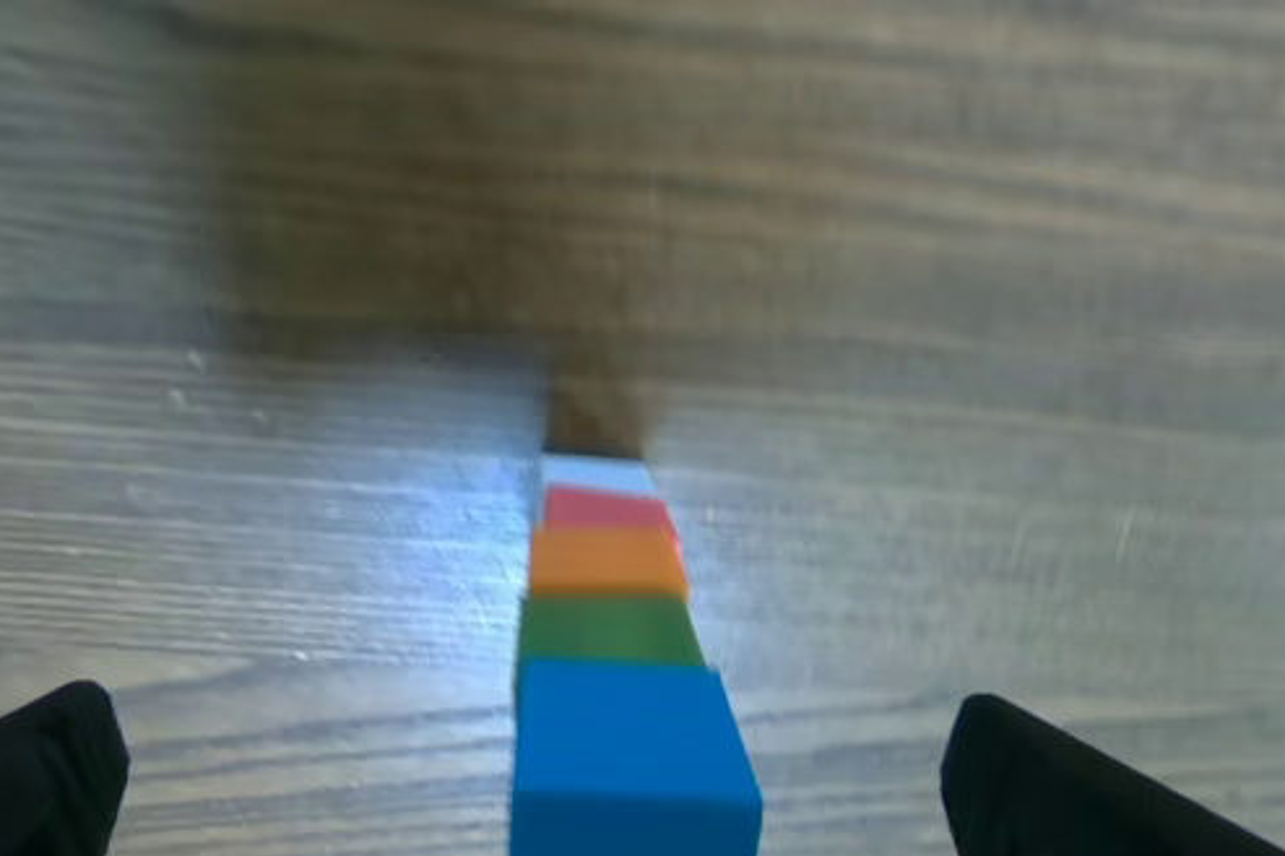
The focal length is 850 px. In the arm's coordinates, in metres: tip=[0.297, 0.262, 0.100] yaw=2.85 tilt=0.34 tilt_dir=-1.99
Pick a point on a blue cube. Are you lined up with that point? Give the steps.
Blue cube: at (633, 779)
Going straight down, the gripper lands at: (538, 711)
Offset right in the picture: about 0.010 m
Offset up in the picture: about -0.003 m
Picture right, in the arm's axes = (cos(yaw), sin(yaw)) = (cos(2.85), sin(2.85)) = (-0.958, 0.287)
Picture up, in the arm's axes = (-sin(yaw), cos(yaw)) = (-0.287, -0.958)
Move = offset right * picture right + offset up * picture up = 0.010 * (-0.958, 0.287) + (-0.003) * (-0.287, -0.958) = (-0.009, 0.006) m
Target = tip + move = (0.297, 0.262) + (-0.009, 0.006) = (0.288, 0.268) m
Length of the move = sqrt((-0.009)^2 + 0.006^2) = 0.011 m
Lined up (within 0.02 m)? 0.011 < 0.02, so yes
